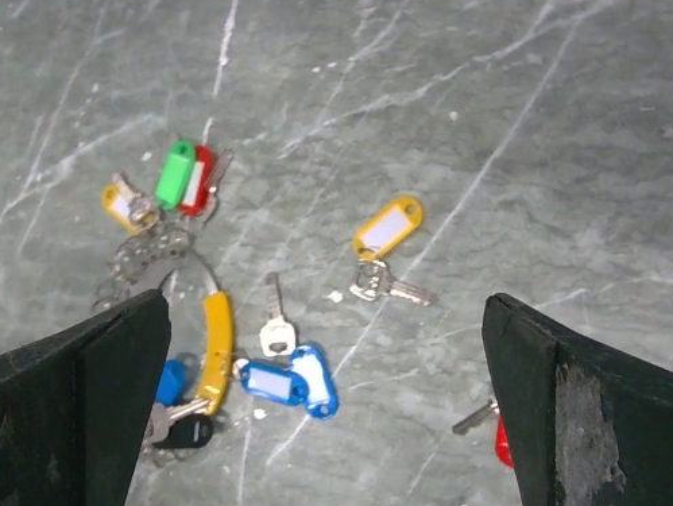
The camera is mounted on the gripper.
Guess how far the surface at 554,68 is from the lens. (Unit: millimeters) 295
Guess how far the bare key seen at 274,317 is from the lens. (Unit: millimeters) 345
Guess how far the surface at 240,389 is from the lens. (Unit: millimeters) 356
Guess how far the surface at 229,433 is from the lens. (Unit: millimeters) 359
Guess how far the surface at 271,146 is from the lens. (Unit: millimeters) 348
Guess how far the surface at 293,410 is from the lens. (Unit: millimeters) 345
Please compute the straight-line distance between the bare key seen at 274,317 and the surface at 229,433. (Unit: millimeters) 87
